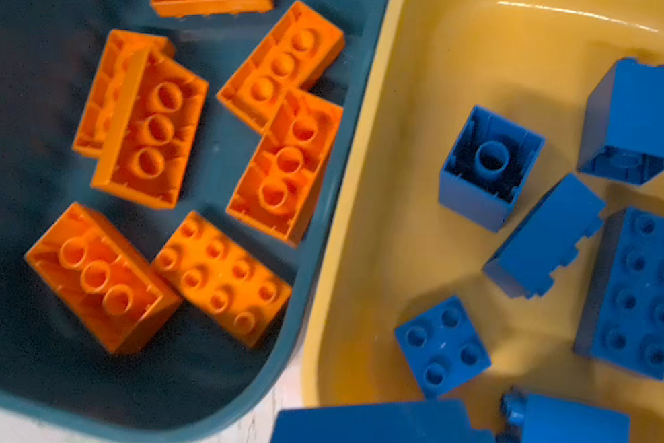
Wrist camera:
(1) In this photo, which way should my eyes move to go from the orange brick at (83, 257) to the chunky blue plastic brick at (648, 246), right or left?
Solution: right
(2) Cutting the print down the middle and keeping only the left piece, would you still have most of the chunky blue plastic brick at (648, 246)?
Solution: no
